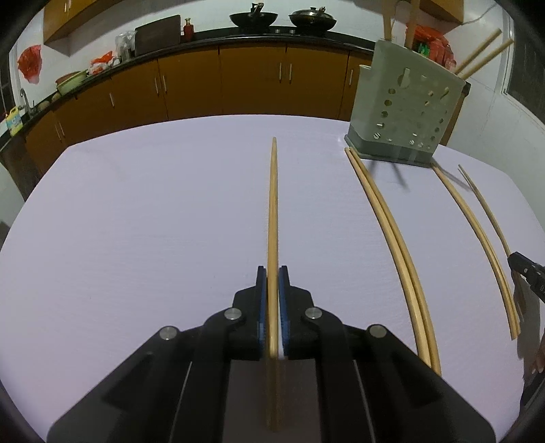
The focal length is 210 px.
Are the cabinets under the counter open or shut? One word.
Shut
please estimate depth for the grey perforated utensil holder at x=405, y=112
18 cm
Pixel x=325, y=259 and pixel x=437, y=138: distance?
24 cm
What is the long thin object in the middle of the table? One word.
Chopstick
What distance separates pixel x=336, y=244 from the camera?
15 cm
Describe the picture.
A black gripper is over a chopstick on a pale lilac table, with more chopsticks and a grey perforated holder to the right and a kitchen counter behind.
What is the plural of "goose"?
Geese
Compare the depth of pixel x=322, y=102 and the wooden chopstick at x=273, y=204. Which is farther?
pixel x=322, y=102
